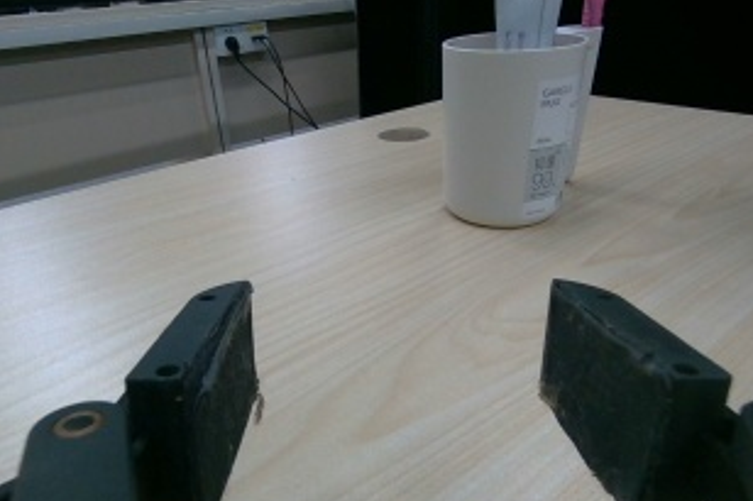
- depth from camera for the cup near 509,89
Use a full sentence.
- In this image, the depth of the cup near 509,89 is roughly 26.3 cm.
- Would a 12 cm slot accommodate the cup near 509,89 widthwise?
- Yes.
